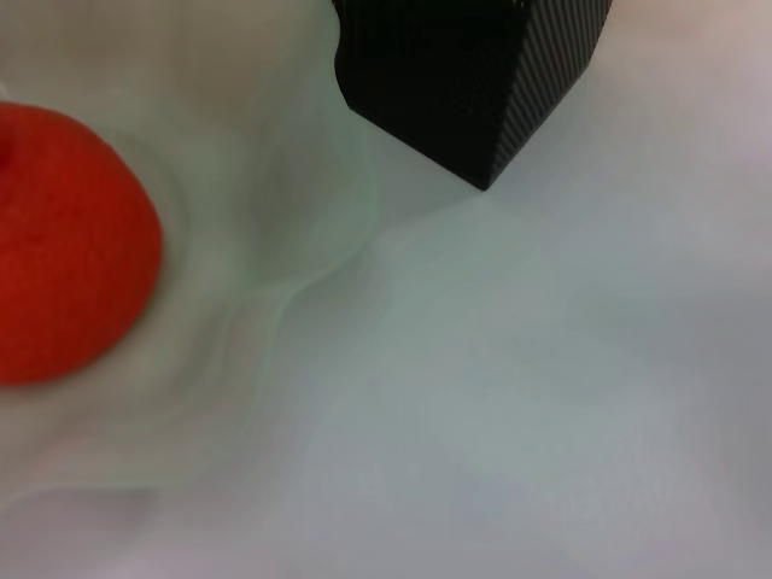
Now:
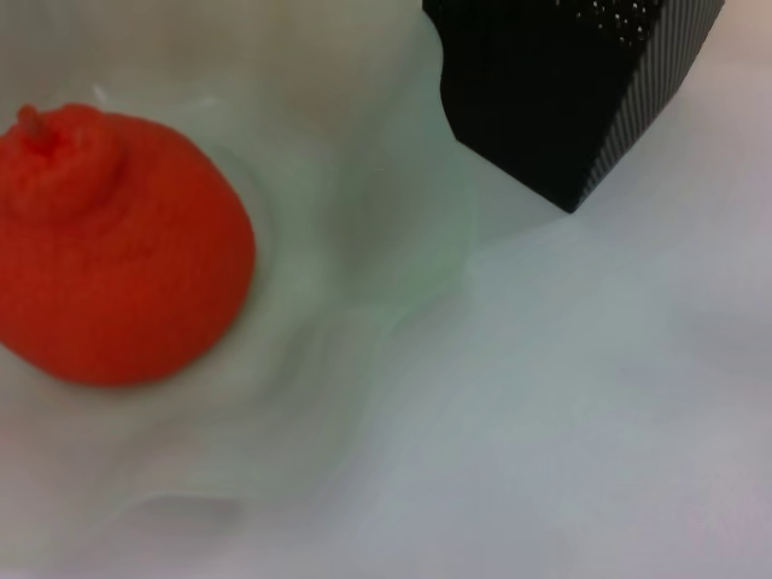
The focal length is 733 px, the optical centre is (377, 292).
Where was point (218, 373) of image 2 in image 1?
[128, 366]
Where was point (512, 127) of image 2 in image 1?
[419, 106]
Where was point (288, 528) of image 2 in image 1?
[204, 521]
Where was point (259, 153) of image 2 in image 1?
[168, 142]
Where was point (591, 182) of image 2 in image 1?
[501, 158]
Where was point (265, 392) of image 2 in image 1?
[177, 383]
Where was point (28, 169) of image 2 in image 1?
out of view
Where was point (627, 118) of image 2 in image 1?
[529, 92]
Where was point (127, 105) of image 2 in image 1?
[30, 98]
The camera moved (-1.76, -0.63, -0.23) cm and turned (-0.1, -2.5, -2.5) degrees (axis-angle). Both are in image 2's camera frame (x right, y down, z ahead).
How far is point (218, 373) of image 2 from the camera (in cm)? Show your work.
Match in image 1: (128, 366)
Lens distortion: small
With the camera's turn undone = (128, 366) rotated by (0.1, 2.5, 2.5) degrees = (160, 354)
Shift in x = 160 - 218 = -58 px
Pixels from centre = 160 - 377 = -217 px
Depth = (focal length * move right - pixels from centre * move ahead) / shift = (733 * (-1.76) - (-217) * (-0.23)) / (-58) = (-1290.08 - 49.91) / (-58) = -1339.99 / (-58) = 23.1 cm
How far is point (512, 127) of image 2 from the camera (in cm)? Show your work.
Match in image 1: (419, 106)
Lens distortion: small
With the camera's turn undone = (419, 106) rotated by (0.1, 2.5, 2.5) degrees = (459, 107)
Shift in x = 459 - 512 = -53 px
Pixels from centre = 459 - 377 = 82 px
Depth = (focal length * move right - pixels from centre * move ahead) / shift = (733 * (-1.76) - 82 * (-0.23)) / (-53) = (-1290.08 - (-18.86)) / (-53) = -1271.22 / (-53) = 24.0 cm
